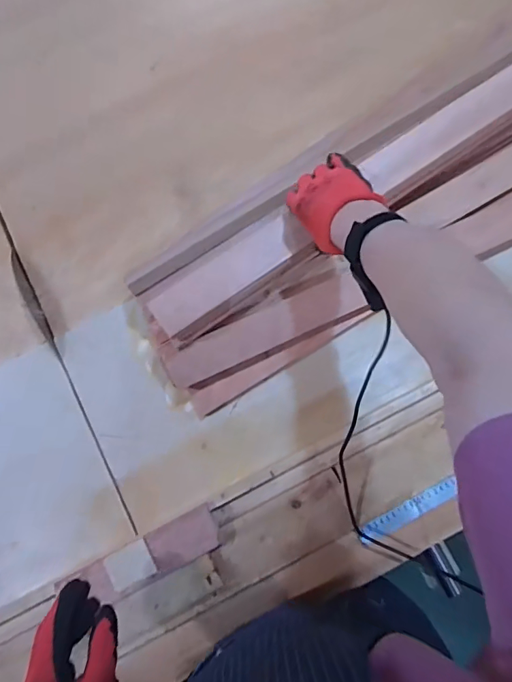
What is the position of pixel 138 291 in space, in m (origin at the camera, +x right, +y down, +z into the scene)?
(-0.166, -0.070, 0.647)

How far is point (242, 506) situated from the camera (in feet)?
2.104

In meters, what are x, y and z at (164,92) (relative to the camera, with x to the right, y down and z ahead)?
(-0.163, -0.441, 0.811)

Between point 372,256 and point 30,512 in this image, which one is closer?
point 372,256

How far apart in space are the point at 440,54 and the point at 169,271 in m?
0.591

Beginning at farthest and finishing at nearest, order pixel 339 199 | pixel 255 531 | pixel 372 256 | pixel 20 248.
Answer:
pixel 20 248 > pixel 255 531 > pixel 339 199 > pixel 372 256

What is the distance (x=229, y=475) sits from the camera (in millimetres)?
681

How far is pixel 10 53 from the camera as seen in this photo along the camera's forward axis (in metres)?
0.818

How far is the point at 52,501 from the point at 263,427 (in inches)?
13.49

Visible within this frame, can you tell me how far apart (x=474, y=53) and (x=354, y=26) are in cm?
21.8

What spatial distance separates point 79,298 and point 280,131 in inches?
17.40

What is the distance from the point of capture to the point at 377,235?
0.449 meters

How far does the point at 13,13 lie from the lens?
0.832 m

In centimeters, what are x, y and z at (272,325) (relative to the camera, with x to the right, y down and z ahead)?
(2.3, -2.3, 65.0)

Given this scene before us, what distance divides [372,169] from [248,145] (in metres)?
0.254

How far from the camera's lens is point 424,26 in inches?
31.34

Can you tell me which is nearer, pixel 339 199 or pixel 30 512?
pixel 339 199

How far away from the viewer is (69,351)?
718mm

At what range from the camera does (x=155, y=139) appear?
794 mm

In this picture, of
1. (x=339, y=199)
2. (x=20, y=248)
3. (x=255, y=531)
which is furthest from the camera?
(x=20, y=248)

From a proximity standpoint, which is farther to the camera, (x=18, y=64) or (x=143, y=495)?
(x=18, y=64)

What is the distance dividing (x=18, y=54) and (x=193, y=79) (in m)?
0.316

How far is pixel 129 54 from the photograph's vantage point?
82.1 centimetres
